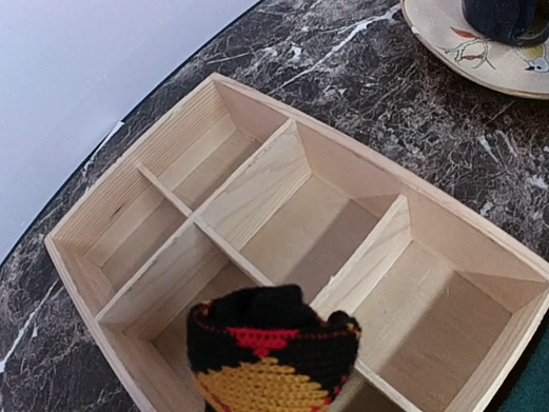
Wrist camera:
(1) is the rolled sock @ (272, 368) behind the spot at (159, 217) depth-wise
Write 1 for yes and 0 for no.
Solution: 0
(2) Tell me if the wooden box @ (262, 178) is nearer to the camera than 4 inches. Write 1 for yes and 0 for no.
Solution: 0
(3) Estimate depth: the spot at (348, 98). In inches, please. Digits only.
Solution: 10.2
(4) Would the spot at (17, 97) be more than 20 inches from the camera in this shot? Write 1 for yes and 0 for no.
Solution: 0
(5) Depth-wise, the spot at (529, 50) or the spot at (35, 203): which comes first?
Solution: spot at (529, 50)
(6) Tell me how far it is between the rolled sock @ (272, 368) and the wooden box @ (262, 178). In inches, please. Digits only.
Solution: 5.5
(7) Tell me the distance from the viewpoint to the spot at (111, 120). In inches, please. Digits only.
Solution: 13.2
